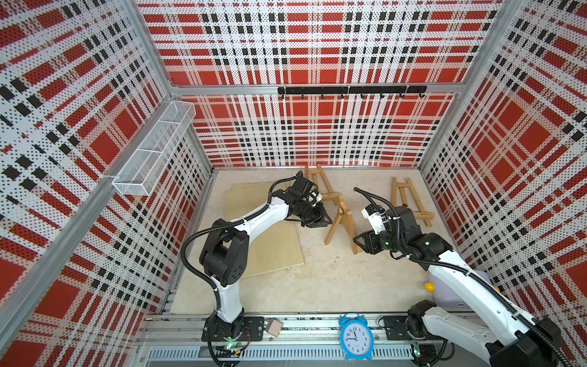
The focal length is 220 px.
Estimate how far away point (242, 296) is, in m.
0.81
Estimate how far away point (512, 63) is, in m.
0.72
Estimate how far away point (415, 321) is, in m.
0.65
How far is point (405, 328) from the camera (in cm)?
74.3
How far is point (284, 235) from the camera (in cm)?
95.0
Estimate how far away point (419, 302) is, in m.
0.69
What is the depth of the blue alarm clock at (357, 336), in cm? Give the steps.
Endpoints: (341, 338), (373, 334)
Physical span ≈ 10.1 cm
Span in pixels = √((373 − 341)² + (338 − 334)²) = 32 px
Distance = focal length × physical span / span in pixels = 220 × 10.1 / 32 = 69.4 cm
